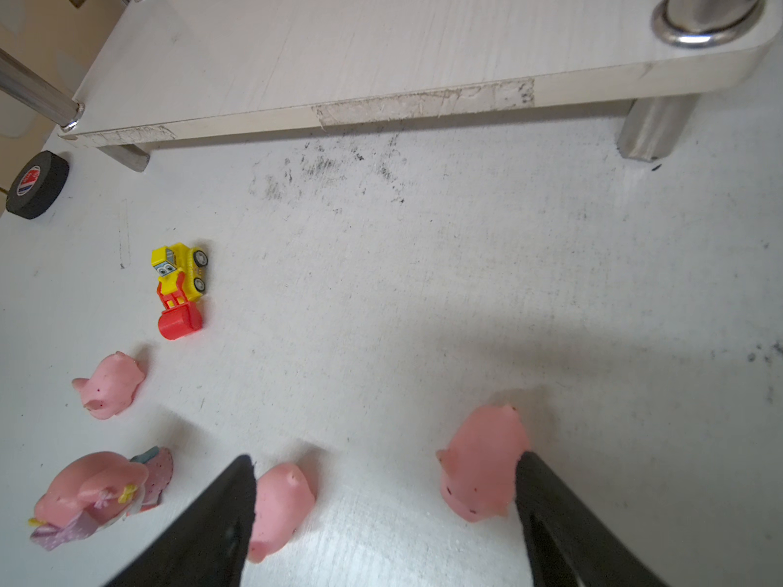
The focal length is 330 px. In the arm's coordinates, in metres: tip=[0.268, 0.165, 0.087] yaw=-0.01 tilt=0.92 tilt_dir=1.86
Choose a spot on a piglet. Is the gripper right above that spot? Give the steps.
Piglet: at (284, 494)
Spot straight below the gripper: (438, 461)
Offset right in the picture ≈ -0.077 m
Offset up in the picture ≈ -0.016 m
Picture right, in the arm's axes = (cos(yaw), sin(yaw)) = (cos(-0.01), sin(-0.01)) = (1.000, -0.010)
Picture up, in the arm's axes = (-sin(yaw), cos(yaw)) = (0.010, 1.000)
Move = offset right × picture right + offset up × picture up = -0.077 × (1.000, -0.010) + (-0.016) × (0.010, 1.000) = (-0.077, -0.015) m
New position = tip + move = (0.268, 0.165) + (-0.077, -0.015) = (0.191, 0.150) m
Length of the move = √((-0.077)² + (-0.015)²) = 0.078 m
Lined up (within 0.02 m)? 0.078 ≥ 0.02, so no
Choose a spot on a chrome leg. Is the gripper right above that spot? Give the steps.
Chrome leg: at (656, 121)
Spot straight below the gripper: (438, 461)
Offset right in the picture ≈ 0.120 m
Offset up in the picture ≈ 0.140 m
Picture right, in the arm's axes = (cos(yaw), sin(yaw)) = (cos(-0.01), sin(-0.01)) = (1.000, -0.010)
Picture up, in the arm's axes = (-sin(yaw), cos(yaw)) = (0.010, 1.000)
Move = offset right × picture right + offset up × picture up = 0.120 × (1.000, -0.010) + 0.140 × (0.010, 1.000) = (0.121, 0.139) m
New position = tip + move = (0.268, 0.165) + (0.121, 0.139) = (0.389, 0.304) m
Length of the move = √(0.121² + 0.139²) = 0.184 m
Lined up (within 0.02 m)? 0.184 ≥ 0.02, so no
